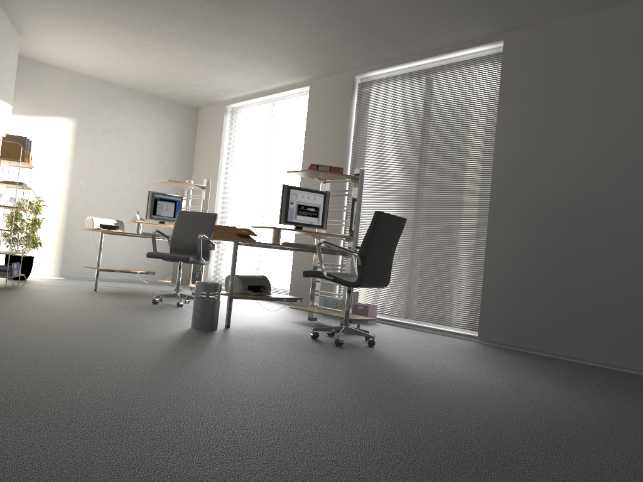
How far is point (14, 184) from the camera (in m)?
6.25
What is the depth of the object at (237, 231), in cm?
483.7
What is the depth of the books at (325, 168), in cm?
549.4
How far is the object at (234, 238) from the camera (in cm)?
483.5
